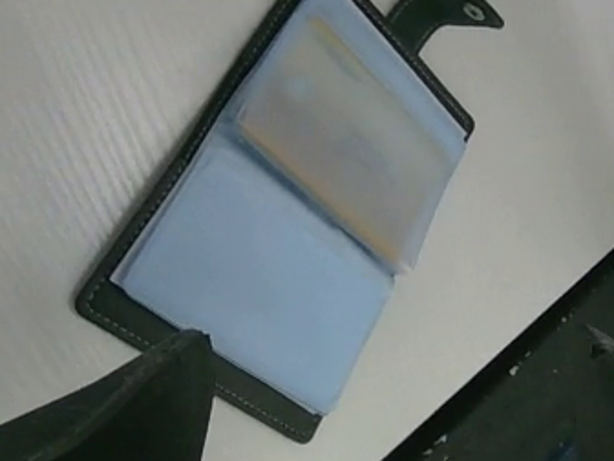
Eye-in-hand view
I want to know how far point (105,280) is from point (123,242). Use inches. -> 0.5 in
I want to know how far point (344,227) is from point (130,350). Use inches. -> 3.5 in
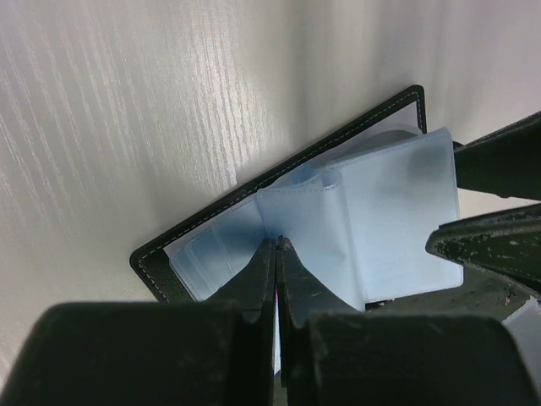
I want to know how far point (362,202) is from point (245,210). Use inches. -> 2.0 in
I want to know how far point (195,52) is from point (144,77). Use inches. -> 0.8 in
